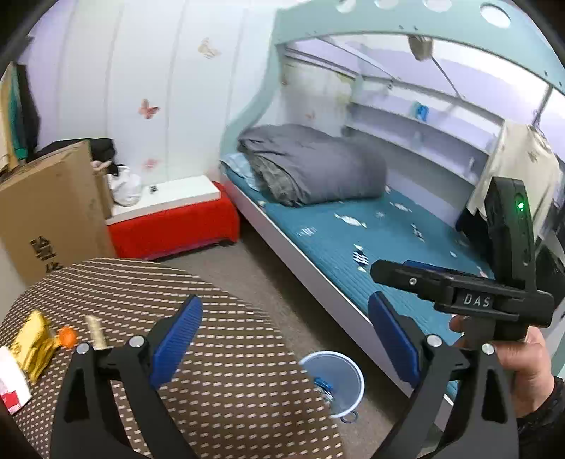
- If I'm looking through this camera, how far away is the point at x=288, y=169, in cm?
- 101.6cm
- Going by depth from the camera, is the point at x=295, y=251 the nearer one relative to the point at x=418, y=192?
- Yes
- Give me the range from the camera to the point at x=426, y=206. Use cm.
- 141.4cm
